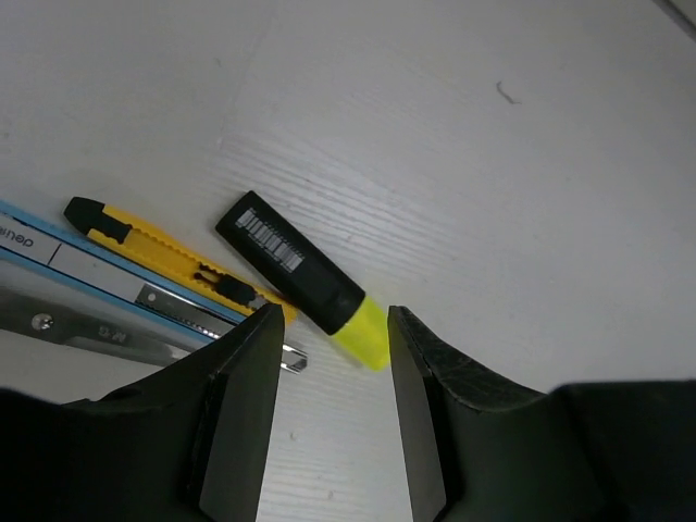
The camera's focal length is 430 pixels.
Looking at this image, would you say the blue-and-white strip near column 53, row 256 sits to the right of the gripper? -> nope
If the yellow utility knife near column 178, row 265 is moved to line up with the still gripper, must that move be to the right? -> yep
